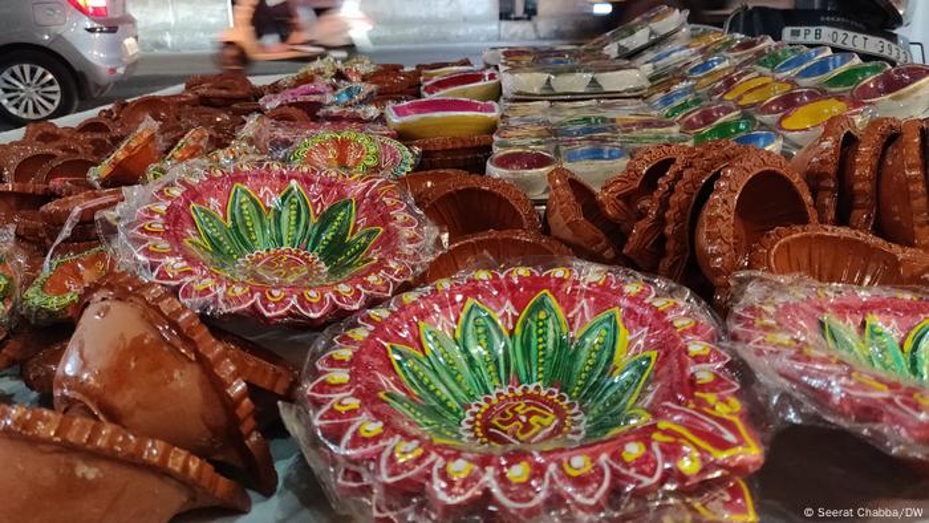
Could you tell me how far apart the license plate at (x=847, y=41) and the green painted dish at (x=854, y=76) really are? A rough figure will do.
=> 43 centimeters.
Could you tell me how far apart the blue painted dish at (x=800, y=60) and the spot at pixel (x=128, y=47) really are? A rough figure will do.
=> 119 centimeters.
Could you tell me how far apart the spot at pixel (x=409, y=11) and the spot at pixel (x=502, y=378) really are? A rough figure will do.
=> 124 centimeters.
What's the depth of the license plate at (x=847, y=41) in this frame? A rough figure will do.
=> 136 centimeters.
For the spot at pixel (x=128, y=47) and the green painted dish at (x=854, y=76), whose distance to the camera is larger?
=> The spot at pixel (x=128, y=47).
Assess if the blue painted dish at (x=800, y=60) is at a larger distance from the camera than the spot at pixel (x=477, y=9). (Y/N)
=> N.
